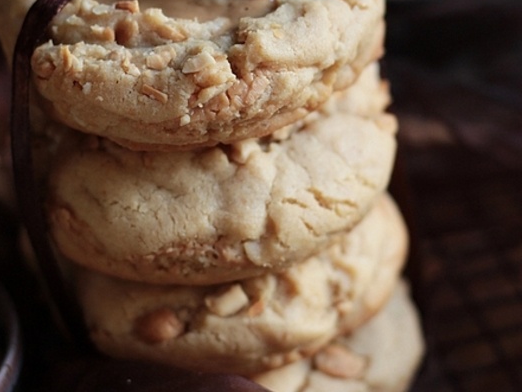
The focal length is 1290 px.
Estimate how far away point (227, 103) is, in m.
0.235
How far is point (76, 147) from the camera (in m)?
0.267
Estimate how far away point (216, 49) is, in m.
0.238
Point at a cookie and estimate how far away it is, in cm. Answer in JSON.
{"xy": [224, 197], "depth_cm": 25.4}
